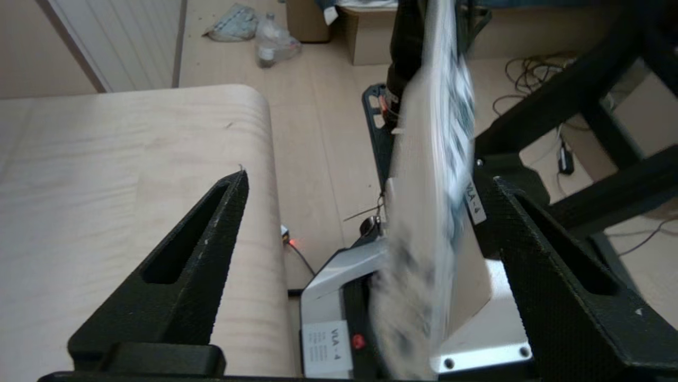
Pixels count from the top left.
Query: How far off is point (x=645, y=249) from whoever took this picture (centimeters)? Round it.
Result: 120
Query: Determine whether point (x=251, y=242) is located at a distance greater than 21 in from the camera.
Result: no
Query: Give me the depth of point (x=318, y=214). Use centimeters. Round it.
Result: 119
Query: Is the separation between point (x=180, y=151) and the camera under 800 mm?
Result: yes
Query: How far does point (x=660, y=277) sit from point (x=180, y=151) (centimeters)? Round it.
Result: 149
